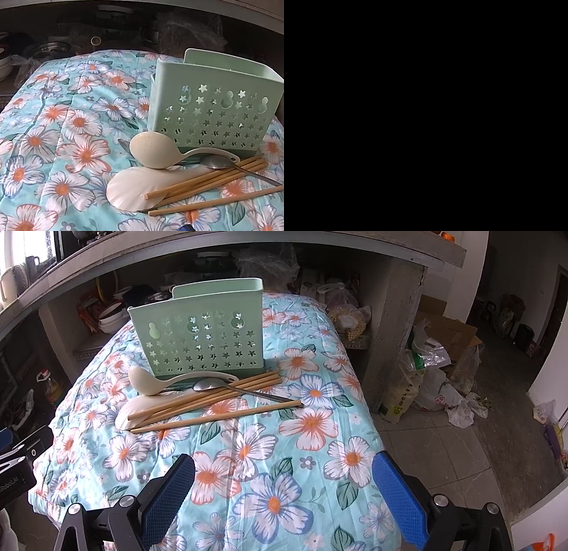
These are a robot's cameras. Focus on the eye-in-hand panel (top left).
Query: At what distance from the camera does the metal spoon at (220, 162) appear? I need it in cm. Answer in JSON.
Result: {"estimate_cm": 32.5}
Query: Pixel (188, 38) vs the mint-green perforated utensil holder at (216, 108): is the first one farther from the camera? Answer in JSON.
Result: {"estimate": true}
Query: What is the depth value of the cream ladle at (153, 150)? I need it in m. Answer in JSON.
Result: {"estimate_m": 0.281}
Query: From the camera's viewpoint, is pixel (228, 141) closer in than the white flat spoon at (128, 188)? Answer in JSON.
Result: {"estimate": false}
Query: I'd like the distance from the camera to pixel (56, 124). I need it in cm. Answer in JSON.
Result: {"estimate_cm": 33.9}
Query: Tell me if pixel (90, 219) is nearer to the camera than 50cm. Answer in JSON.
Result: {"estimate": true}
